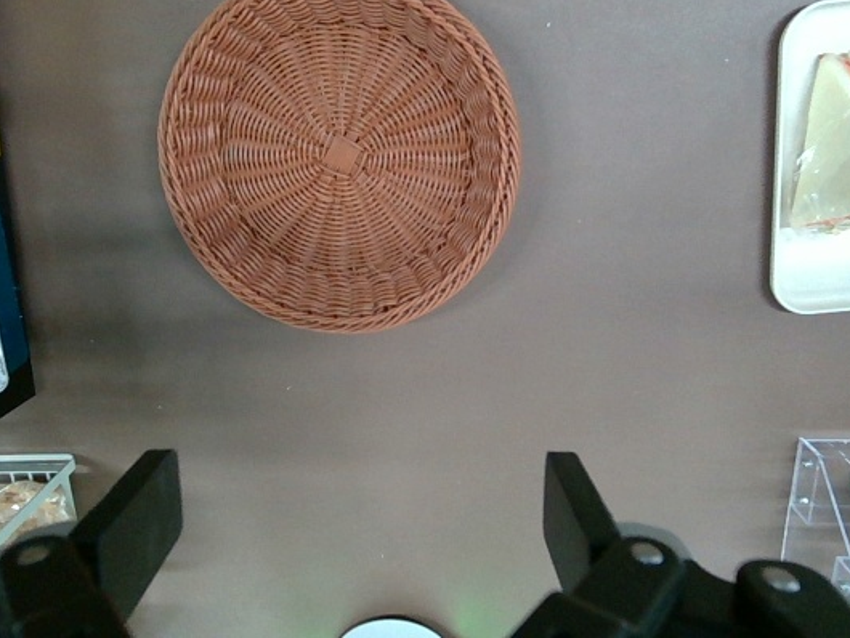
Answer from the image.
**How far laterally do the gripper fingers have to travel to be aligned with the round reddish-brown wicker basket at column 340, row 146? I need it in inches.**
left by 1.9 in

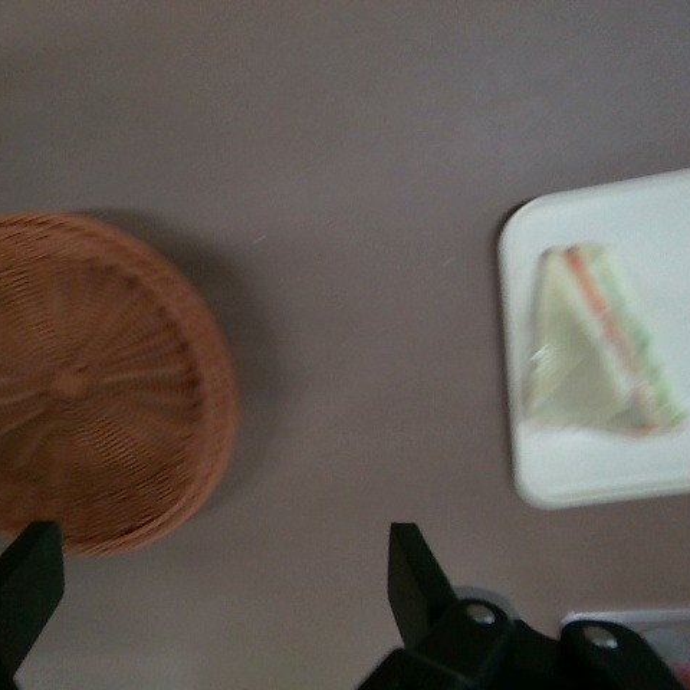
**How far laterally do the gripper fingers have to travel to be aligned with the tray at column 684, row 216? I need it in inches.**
right by 12.7 in

